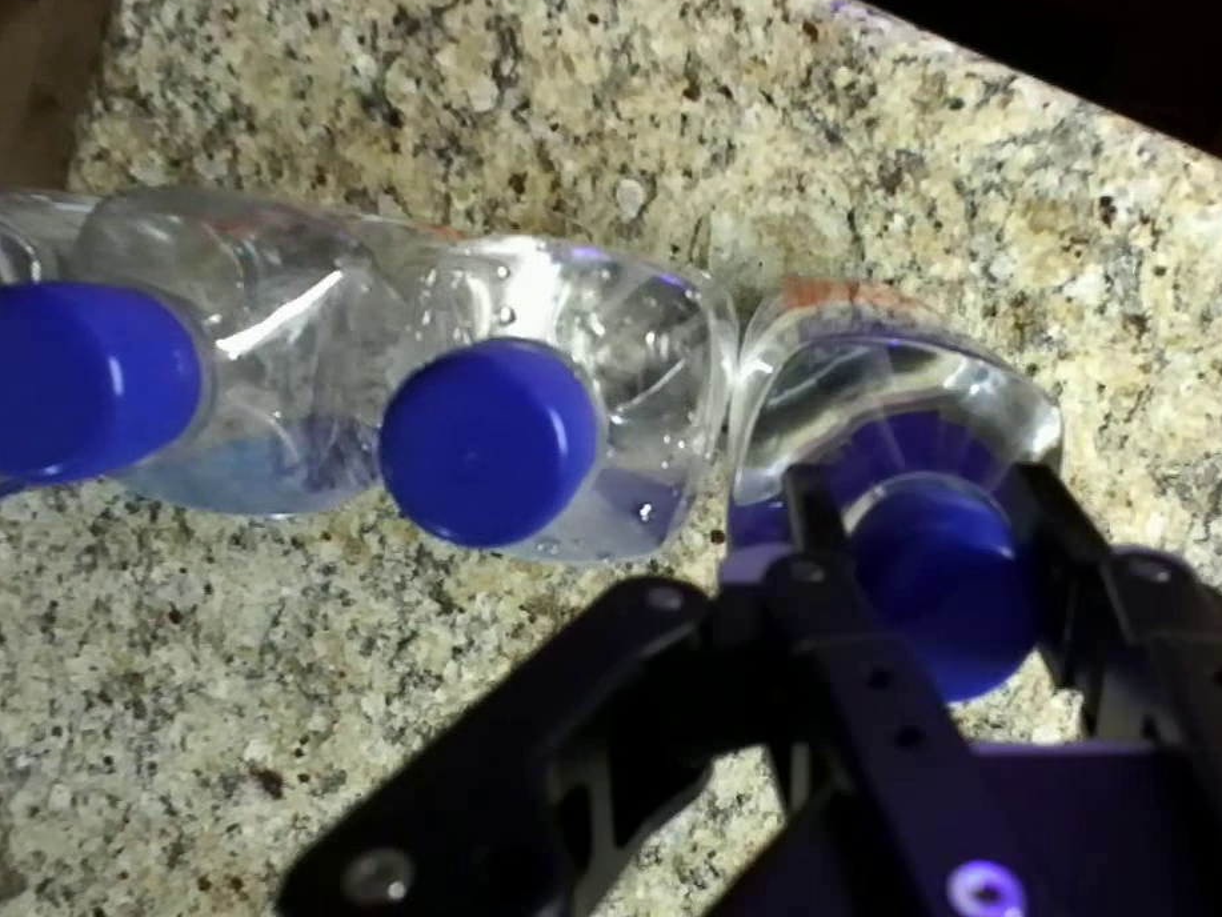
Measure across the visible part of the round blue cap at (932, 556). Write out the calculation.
True size ≈ 3.3 cm
Opposite edges: (884, 497), (1020, 664)
Size in the image = √((1020 - 884)² + (664 - 497)²) = 215 px
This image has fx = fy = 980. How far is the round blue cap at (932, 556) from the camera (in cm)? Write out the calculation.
Depth = focal length · true size / size in the image = 980 · 3.3 / 215 = 15.0 cm
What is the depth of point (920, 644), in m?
0.15
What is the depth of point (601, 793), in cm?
10.2
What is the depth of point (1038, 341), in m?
0.32
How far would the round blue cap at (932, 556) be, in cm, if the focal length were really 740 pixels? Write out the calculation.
Depth = focal length · true size / size in the image = 740 · 3.3 / 215 = 11.4 cm
